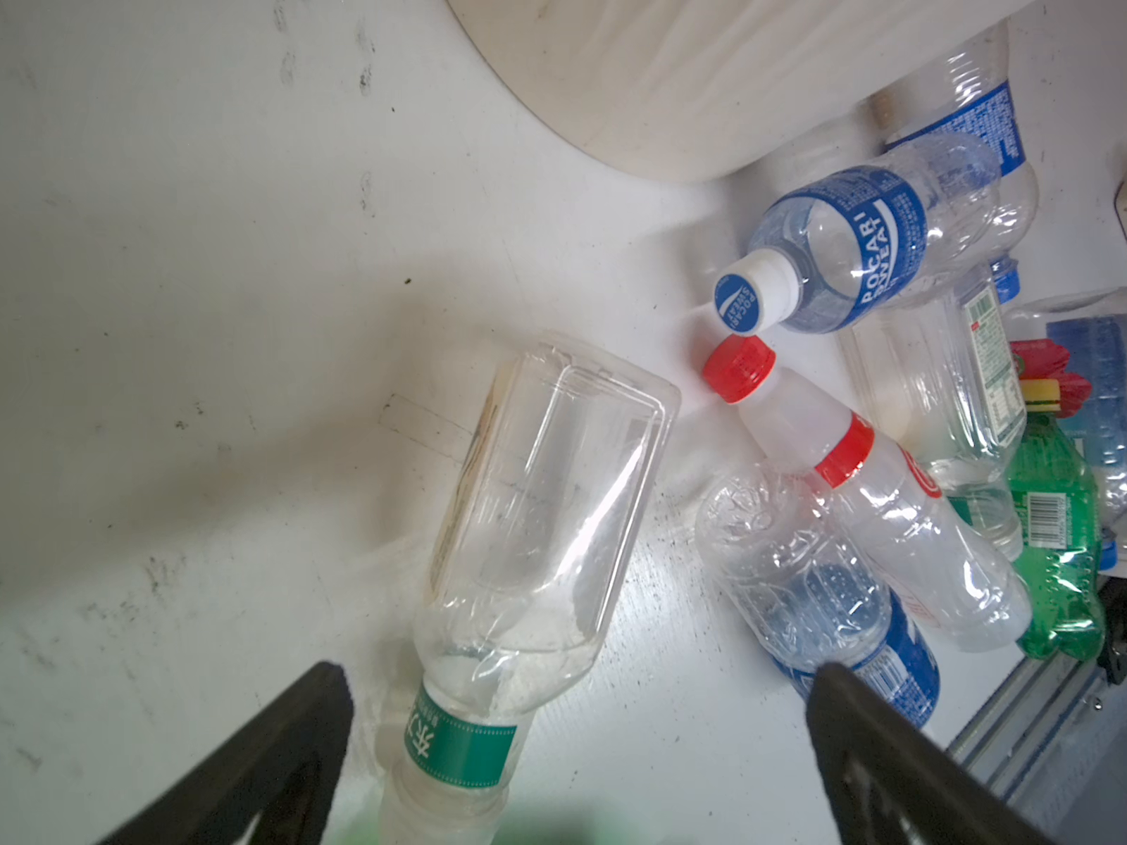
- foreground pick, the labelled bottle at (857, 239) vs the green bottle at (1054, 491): The labelled bottle
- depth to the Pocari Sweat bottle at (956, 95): 24.9 cm
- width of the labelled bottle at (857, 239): 5.5 cm
